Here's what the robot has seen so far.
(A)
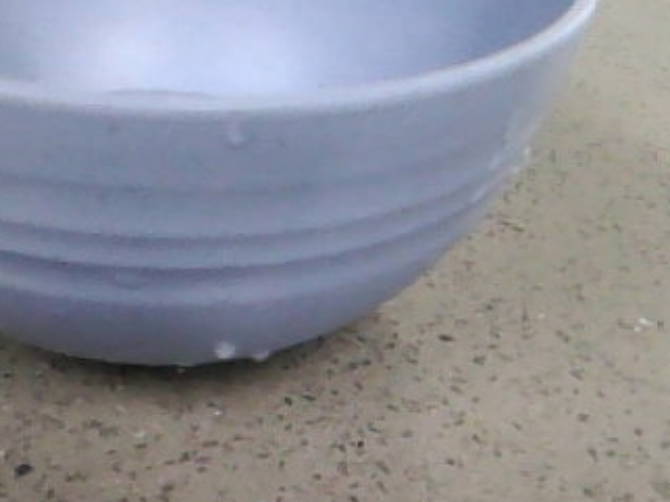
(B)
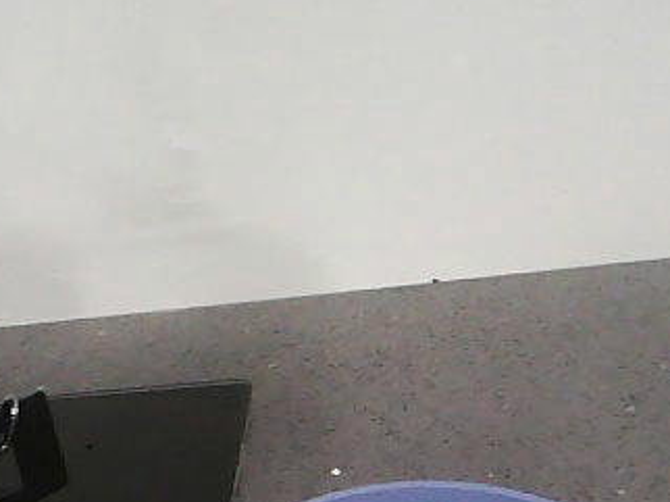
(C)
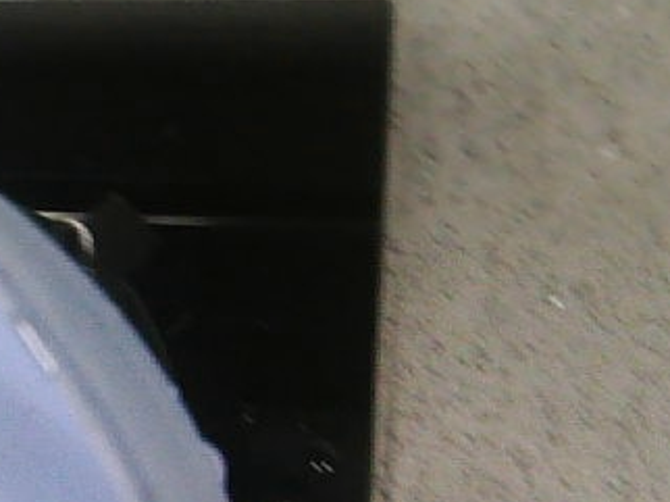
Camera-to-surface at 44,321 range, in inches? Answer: 5.8 inches
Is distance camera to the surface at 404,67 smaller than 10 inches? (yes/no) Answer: no
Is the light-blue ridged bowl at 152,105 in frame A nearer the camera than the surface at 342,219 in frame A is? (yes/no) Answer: yes
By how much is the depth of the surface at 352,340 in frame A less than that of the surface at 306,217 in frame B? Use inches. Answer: 16.1 inches
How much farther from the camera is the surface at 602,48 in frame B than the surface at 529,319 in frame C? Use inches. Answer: 9.7 inches
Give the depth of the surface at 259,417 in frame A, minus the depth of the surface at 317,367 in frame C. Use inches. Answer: -6.0 inches
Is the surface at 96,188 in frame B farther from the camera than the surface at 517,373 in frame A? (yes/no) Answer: yes
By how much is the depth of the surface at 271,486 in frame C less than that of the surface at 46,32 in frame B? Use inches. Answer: 9.3 inches
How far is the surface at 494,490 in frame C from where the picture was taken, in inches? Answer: 12.7 inches
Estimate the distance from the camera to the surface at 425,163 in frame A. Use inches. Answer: 5.5 inches
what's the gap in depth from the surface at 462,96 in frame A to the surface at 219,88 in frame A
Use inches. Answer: 5.0 inches
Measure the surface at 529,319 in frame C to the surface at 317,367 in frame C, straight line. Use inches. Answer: 2.8 inches
